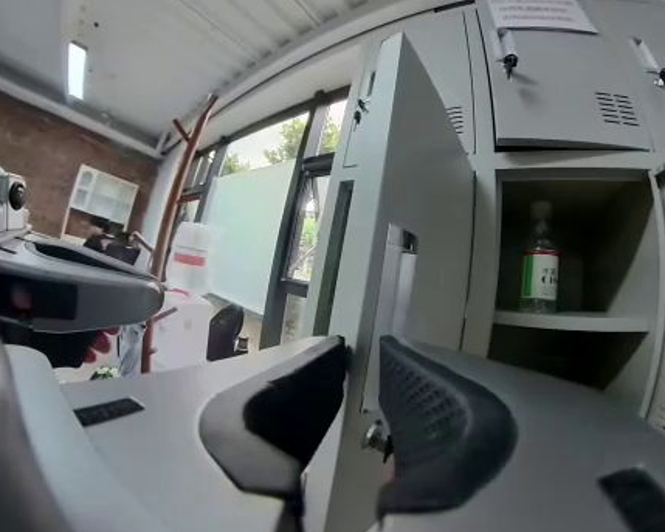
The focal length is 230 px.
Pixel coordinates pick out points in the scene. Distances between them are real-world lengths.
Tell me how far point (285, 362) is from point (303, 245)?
1.64 m

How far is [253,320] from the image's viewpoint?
1947 mm

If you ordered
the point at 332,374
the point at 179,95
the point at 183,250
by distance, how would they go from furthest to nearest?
1. the point at 179,95
2. the point at 183,250
3. the point at 332,374

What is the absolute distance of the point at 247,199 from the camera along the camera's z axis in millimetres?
2228

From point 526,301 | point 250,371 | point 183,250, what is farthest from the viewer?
point 183,250

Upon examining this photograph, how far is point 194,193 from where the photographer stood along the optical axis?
2991 mm

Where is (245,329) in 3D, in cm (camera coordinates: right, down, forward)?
(-74.1, 55.3, 201.0)

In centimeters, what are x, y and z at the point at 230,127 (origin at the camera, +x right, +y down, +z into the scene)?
(-132.2, -164.6, 252.3)

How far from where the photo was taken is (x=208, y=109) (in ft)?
2.27

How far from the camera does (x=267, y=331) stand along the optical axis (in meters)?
1.66

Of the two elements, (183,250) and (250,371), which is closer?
(250,371)

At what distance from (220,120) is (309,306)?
9.541ft

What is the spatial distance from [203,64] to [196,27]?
0.49 metres

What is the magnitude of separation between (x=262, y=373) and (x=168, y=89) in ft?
11.65

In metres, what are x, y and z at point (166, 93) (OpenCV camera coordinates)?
(-2.184, -2.023, 2.198)

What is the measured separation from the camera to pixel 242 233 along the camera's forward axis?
218.9 cm

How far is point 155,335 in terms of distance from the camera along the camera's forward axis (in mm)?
1327

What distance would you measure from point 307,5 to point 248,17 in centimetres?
51.3

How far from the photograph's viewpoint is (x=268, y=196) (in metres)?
2.00

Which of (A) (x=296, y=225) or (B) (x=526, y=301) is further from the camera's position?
(A) (x=296, y=225)

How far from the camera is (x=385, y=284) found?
0.399 ft

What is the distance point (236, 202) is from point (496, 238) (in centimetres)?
249.2

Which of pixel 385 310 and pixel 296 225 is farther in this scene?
pixel 296 225
